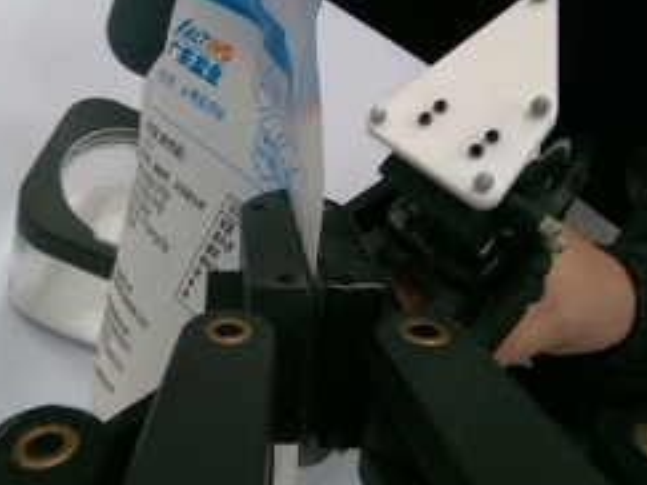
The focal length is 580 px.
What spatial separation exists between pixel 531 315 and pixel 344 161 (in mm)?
196

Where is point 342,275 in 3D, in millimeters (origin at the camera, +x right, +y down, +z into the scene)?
(2, 5, 86)

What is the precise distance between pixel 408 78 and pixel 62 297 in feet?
1.17

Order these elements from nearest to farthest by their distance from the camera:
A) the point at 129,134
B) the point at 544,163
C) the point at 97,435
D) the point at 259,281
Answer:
1. the point at 97,435
2. the point at 259,281
3. the point at 544,163
4. the point at 129,134

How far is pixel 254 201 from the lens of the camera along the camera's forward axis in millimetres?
112

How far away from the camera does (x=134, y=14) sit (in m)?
0.22

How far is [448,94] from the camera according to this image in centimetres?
19.7

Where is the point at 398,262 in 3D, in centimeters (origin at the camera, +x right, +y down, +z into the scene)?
(2.8, 0.8, 23.0)

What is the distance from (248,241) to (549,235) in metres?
0.13

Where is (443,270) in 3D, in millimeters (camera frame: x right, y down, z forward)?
(42, 10, 220)

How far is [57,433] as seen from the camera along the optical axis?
2.23 inches

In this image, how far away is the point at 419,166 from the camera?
0.19 meters

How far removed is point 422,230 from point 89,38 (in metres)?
0.26

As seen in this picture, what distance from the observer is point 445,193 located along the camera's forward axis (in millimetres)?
200

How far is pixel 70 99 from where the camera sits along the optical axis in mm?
322

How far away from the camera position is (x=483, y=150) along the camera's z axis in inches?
7.24

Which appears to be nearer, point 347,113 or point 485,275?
point 485,275

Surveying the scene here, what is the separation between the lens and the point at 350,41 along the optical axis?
491 millimetres

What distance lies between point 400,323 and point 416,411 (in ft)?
0.05

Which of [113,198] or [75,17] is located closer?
[113,198]

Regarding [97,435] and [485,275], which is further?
[485,275]

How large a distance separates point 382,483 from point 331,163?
13.07 inches

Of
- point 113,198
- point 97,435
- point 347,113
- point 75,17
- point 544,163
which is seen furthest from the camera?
point 347,113
